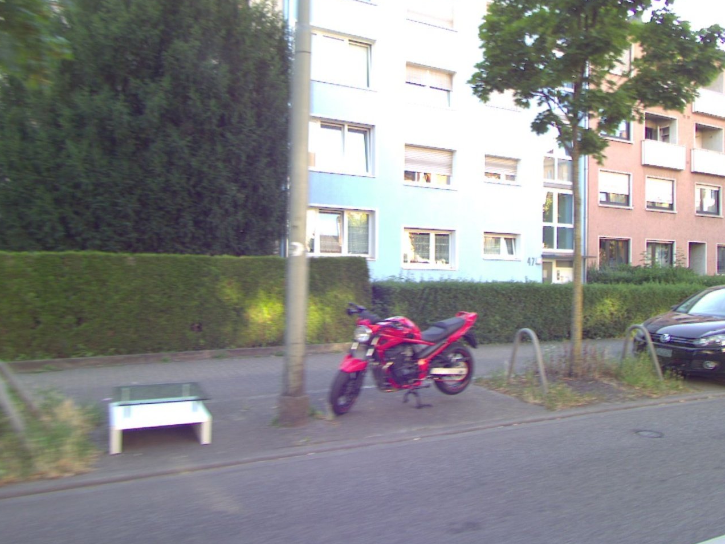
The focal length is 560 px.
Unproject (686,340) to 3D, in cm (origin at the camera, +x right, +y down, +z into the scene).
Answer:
(478, 96, 823)

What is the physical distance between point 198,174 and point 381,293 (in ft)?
13.7

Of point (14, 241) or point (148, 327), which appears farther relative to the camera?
point (14, 241)

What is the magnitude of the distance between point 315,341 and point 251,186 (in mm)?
3420

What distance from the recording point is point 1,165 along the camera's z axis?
33.1 feet

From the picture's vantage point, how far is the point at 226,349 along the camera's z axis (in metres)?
9.64

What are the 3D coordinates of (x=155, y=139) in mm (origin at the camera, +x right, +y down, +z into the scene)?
(-3782, -2325, 10262)

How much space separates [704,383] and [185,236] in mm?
9166

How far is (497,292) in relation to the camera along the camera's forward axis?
12.1 meters

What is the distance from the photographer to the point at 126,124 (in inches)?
409

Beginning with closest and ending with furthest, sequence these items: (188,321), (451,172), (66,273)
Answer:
(66,273) < (188,321) < (451,172)

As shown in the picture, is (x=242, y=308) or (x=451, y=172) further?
(x=451, y=172)

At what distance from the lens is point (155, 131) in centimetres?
1034

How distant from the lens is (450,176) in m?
20.4

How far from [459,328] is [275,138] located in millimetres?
6757

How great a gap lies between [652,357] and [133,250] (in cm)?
842

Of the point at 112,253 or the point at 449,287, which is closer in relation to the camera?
the point at 112,253

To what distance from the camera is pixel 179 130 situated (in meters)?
10.8

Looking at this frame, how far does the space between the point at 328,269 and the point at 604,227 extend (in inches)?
684

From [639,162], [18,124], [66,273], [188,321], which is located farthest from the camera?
[639,162]

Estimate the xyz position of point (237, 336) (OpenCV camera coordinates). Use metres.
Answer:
(-2.20, 1.10, 9.95)

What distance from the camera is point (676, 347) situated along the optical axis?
837 cm

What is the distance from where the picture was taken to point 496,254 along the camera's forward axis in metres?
21.1
